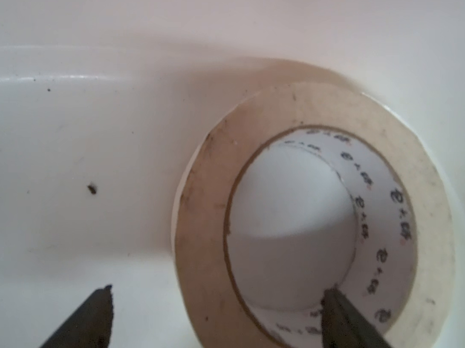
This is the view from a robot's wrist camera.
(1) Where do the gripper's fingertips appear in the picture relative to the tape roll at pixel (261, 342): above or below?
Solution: Above
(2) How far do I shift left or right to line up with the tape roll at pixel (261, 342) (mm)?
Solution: Right 17 mm
